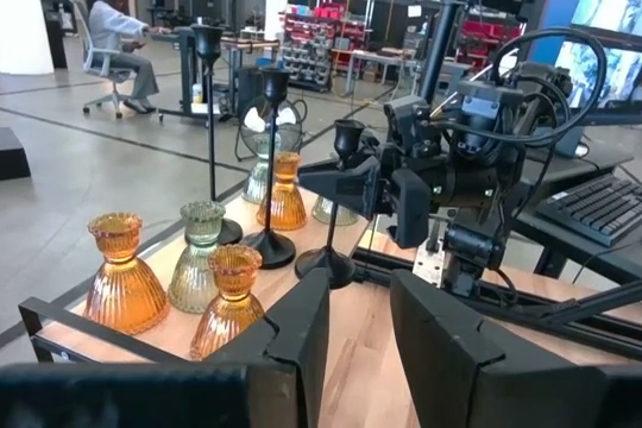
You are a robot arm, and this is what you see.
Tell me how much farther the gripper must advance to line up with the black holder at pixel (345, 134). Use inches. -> The approach depth from the fingertips to the black holder at pixel (345, 134) is about 13.8 in.
